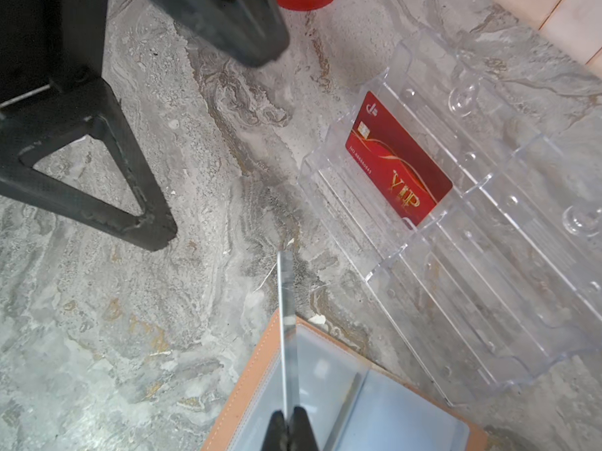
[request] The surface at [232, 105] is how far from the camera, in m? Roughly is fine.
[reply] Approximately 0.33 m.
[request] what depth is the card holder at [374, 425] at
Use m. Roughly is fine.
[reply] Approximately 0.22 m.
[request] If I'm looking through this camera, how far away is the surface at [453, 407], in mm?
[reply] Roughly 232 mm from the viewpoint.
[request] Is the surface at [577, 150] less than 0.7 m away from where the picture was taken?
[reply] yes
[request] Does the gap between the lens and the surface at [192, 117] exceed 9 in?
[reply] yes
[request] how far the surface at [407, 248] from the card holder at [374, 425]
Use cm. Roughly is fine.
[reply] About 13 cm.
